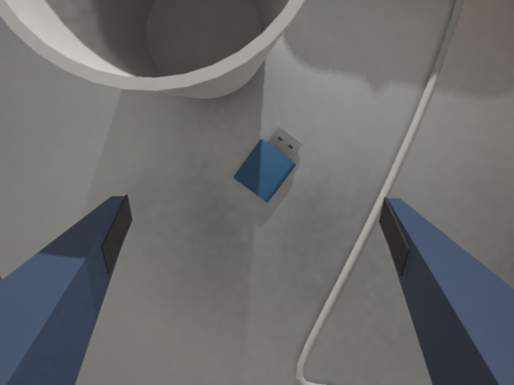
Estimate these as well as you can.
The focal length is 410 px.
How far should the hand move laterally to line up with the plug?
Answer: right: 0.6 centimetres
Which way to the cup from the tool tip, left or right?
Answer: left
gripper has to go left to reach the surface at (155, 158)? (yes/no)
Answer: yes
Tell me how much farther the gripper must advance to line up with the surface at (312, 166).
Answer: 4.7 centimetres
